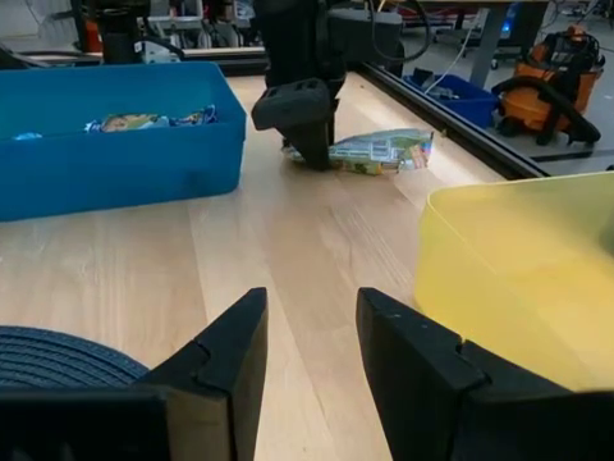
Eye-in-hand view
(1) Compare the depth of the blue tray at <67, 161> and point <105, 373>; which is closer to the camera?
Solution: point <105, 373>
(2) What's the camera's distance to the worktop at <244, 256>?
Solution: approximately 29.0 centimetres
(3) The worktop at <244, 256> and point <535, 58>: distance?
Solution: approximately 289.3 centimetres
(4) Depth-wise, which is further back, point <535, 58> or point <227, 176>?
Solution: point <535, 58>
